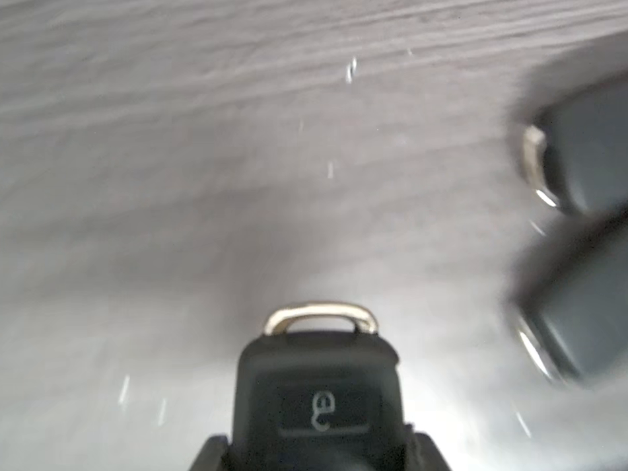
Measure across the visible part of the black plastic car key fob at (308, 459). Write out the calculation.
True size ≈ 3.1 cm
Edges: (230, 461), (403, 458)
Apparent size = √((403 - 230)² + (461 - 458)²) = 173 px
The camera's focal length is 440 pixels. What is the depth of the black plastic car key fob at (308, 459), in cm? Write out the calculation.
Distance from the camera = focal length · true size / apparent size = 440 · 3.1 / 173 = 7.9 cm
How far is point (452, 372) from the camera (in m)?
0.14
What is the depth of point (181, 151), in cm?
12.7
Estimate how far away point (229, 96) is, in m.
0.13
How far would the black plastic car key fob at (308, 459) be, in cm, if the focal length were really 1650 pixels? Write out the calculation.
Distance from the camera = focal length · true size / apparent size = 1650 · 3.1 / 173 = 29.6 cm
